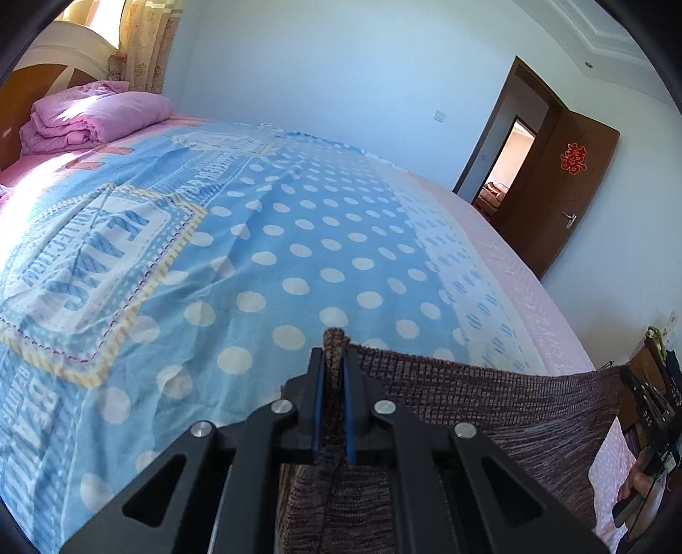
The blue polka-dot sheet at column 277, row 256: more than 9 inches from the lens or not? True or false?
True
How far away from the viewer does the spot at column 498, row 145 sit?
It's 122.6 inches away.
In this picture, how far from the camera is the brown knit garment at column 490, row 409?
Looks like 4.9 inches.
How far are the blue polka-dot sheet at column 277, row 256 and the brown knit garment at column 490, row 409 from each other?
I'd say 11.2 inches.
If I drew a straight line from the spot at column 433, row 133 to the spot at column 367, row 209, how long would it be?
Roughly 72.5 inches.
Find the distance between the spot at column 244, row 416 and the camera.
I'd say 6.8 inches.
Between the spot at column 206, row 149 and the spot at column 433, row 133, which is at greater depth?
It would be the spot at column 433, row 133.
